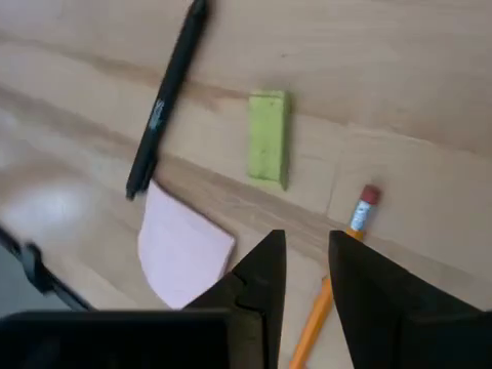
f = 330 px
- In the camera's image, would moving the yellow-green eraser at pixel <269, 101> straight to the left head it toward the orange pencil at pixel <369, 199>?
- no
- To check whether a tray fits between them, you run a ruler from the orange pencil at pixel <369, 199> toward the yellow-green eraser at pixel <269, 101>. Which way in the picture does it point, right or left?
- left
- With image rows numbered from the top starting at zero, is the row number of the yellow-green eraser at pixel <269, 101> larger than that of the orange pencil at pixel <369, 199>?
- no
